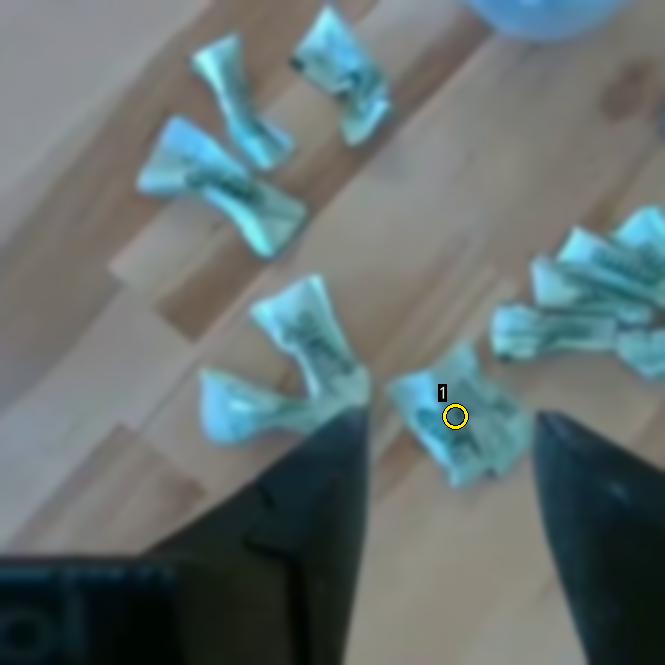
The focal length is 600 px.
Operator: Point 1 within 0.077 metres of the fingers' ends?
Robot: Nope
